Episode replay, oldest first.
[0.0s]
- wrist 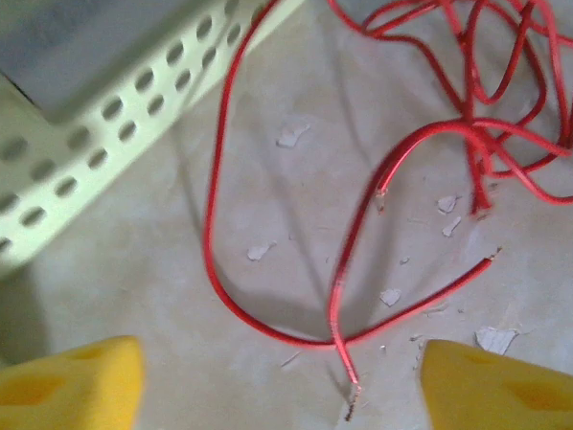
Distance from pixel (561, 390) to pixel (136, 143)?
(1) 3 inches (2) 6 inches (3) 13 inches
(2) 6 inches
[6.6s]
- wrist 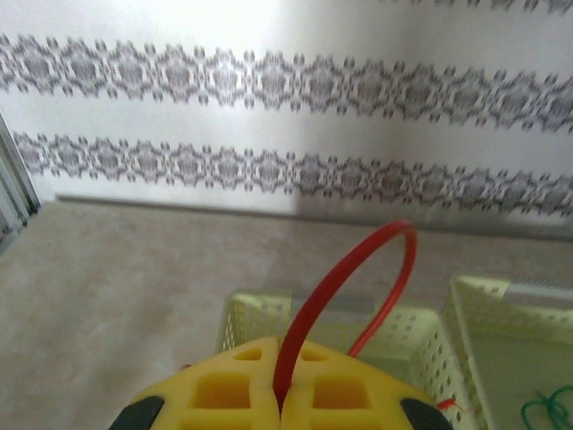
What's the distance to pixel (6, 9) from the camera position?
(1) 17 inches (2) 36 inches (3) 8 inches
(1) 17 inches
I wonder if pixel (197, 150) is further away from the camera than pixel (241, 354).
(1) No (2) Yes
(2) Yes
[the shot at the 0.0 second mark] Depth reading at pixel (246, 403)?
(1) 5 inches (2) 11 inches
(1) 5 inches
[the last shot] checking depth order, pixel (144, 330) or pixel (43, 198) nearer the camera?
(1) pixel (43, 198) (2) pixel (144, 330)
(2) pixel (144, 330)
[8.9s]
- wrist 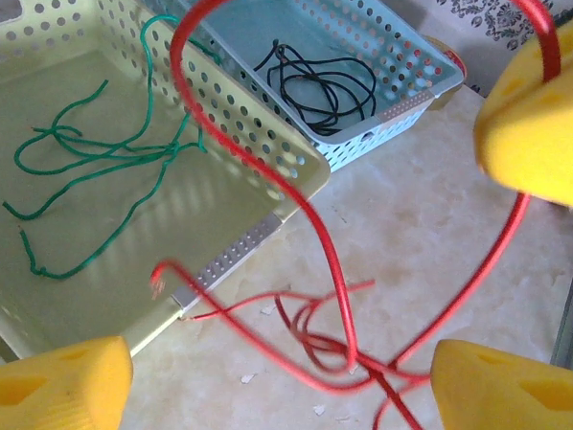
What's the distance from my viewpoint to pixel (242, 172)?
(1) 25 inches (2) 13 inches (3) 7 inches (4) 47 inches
(2) 13 inches
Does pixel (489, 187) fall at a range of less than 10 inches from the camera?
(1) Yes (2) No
(2) No
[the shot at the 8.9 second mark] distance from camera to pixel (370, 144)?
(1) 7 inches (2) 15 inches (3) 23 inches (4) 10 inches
(2) 15 inches
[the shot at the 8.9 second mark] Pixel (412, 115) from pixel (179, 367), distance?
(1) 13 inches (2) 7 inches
(1) 13 inches
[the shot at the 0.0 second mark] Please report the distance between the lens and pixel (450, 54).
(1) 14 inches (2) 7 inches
(2) 7 inches
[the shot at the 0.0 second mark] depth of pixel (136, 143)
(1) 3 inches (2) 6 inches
(2) 6 inches
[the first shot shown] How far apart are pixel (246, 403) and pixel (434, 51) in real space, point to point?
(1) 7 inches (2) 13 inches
(1) 7 inches
